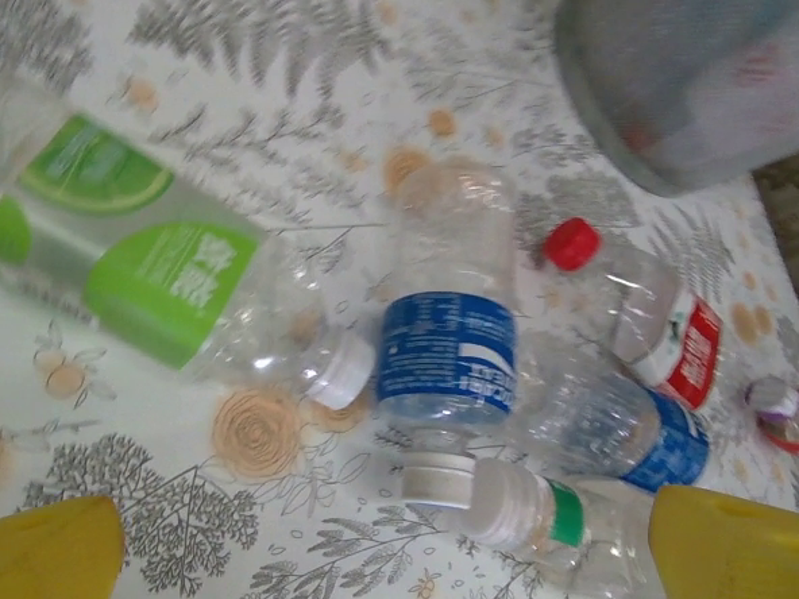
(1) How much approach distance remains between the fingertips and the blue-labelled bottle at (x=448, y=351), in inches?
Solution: About 4.8 in along the axis.
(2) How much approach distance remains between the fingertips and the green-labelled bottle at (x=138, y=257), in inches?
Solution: About 3.5 in along the axis.
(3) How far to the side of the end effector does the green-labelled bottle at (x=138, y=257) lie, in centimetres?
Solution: My estimate is 7.6 cm to the left.
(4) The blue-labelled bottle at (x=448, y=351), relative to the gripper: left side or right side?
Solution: It's right for the blue-labelled bottle at (x=448, y=351).
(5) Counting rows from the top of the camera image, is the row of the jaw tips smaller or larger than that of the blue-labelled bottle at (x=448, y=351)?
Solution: The row number is larger for the jaw tips.
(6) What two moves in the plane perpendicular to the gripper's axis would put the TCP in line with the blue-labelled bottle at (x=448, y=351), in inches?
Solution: Move the gripper 1.2 in to the right and 1.3 in down.
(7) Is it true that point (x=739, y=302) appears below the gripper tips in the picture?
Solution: No.
